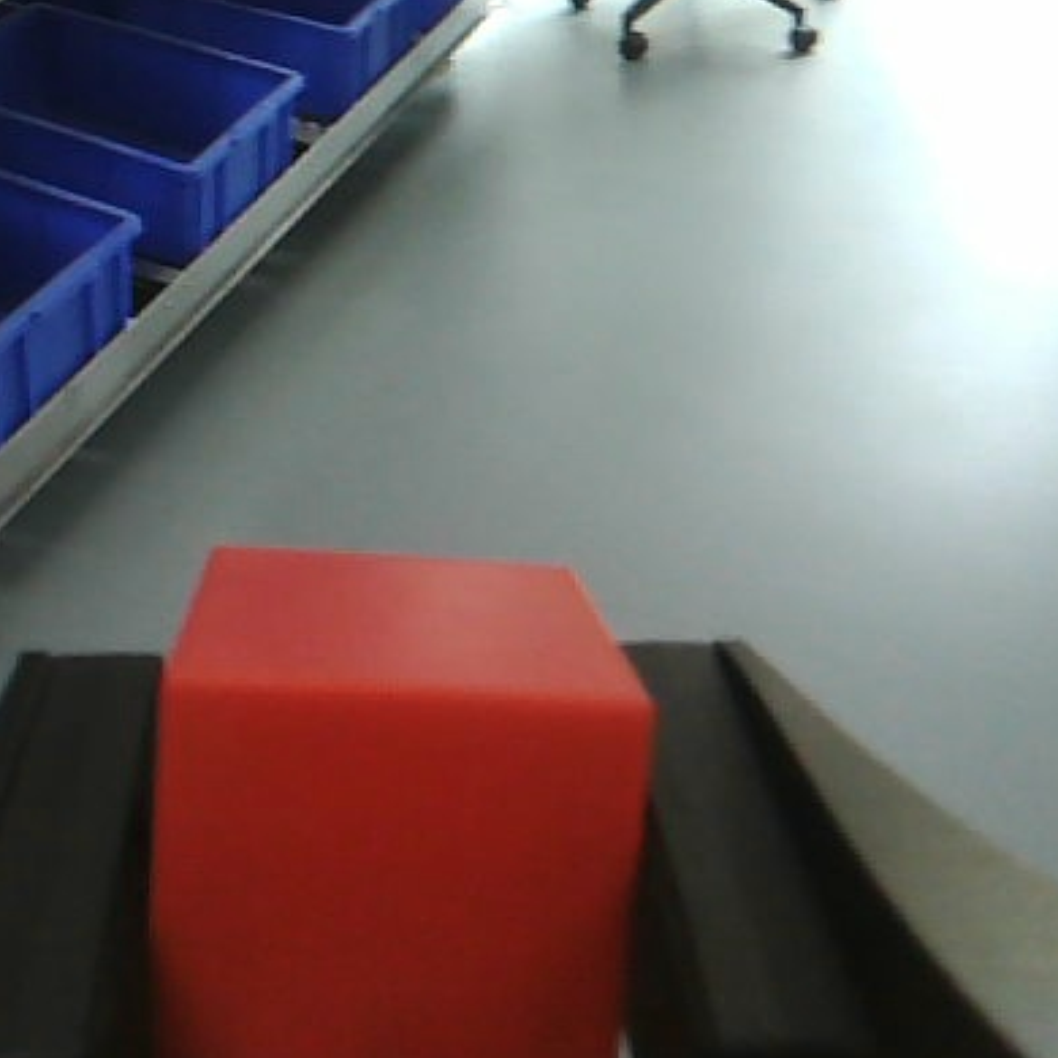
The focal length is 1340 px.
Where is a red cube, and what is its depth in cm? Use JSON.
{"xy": [405, 782], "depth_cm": 8.7}
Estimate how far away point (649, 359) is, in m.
1.944
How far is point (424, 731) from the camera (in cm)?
8.7
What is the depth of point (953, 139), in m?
2.454
